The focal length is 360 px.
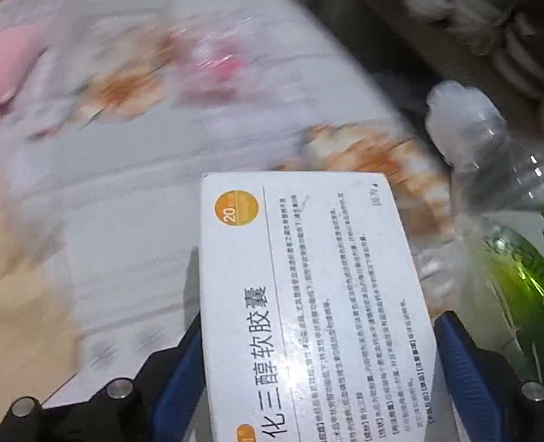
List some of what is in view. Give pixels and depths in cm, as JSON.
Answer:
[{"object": "medicine box", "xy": [316, 338], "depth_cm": 9.5}]

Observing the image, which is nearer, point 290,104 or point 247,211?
point 247,211

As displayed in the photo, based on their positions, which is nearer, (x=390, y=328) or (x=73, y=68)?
(x=390, y=328)

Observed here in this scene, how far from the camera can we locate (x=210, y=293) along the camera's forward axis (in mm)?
99

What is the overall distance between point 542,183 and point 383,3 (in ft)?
2.91

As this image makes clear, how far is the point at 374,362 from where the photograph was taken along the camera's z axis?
0.09 m

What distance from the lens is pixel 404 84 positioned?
1110 mm

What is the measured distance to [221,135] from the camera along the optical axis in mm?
238

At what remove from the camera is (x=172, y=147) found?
0.742 feet

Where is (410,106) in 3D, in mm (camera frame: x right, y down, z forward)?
(430, -370, 1050)

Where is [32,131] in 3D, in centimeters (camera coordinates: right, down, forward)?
(-17.7, -6.4, 21.6)

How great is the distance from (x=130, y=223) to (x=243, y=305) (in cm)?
11.8

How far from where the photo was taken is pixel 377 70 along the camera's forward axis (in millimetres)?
1133

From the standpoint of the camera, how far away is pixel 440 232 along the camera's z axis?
0.22m

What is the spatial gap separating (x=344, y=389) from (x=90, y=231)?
15.8 centimetres

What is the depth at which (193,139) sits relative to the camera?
0.23 meters

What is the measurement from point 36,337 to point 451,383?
180 millimetres

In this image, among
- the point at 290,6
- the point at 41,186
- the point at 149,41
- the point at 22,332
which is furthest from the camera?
the point at 290,6
